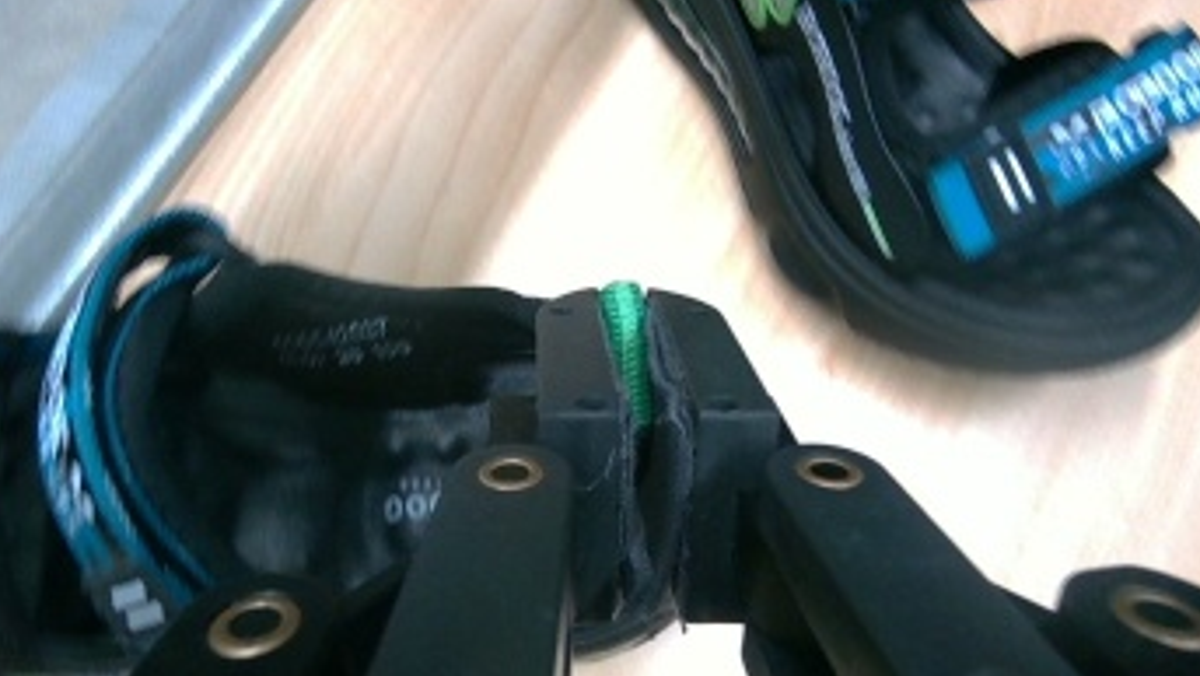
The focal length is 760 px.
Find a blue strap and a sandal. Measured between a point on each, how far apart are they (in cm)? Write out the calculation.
Blue strap: at (1051, 155), depth ≈ 15.3 cm
Sandal: at (963, 208), depth ≈ 15.6 cm
Offset in the image plane ≈ 1.9 cm
Depth offset = 15.6 − 15.3 = 0.3 cm
Straight-line distance = √(offset in the image plane² + depth offset²) = √(1.9² + 0.3²) = 1.9 cm
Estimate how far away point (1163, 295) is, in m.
0.171
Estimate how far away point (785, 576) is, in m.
0.075
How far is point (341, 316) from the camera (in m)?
0.152
